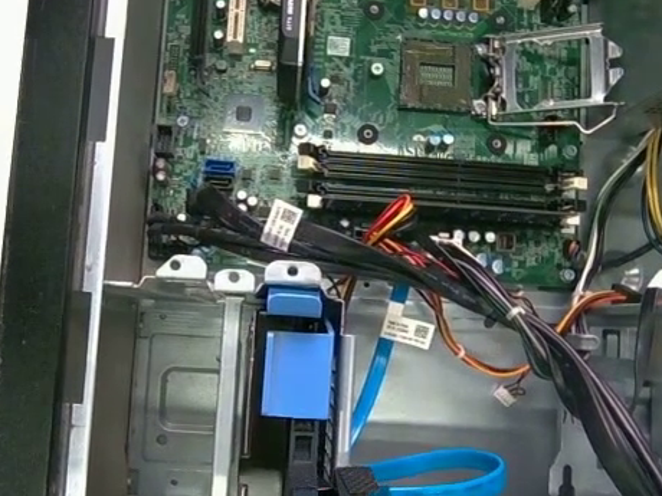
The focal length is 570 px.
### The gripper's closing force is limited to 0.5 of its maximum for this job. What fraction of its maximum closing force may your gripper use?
My gripper may use up to 0.5 of its maximum closing force.

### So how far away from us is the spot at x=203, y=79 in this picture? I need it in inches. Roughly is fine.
About 13 inches.

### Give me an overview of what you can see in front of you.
I see the inside of an opened desktop computer case, with a green motherboard at the top and a bundle of dark and coloured cables running across the middle. Below it are metal drive bays, a blue plastic part and a bright blue cable.

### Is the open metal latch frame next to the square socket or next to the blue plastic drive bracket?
The open metal latch frame is next to the square socket.

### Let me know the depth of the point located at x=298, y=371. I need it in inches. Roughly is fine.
About 7 inches.

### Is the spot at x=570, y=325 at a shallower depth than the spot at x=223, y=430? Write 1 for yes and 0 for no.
0

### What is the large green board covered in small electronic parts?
A computer motherboard

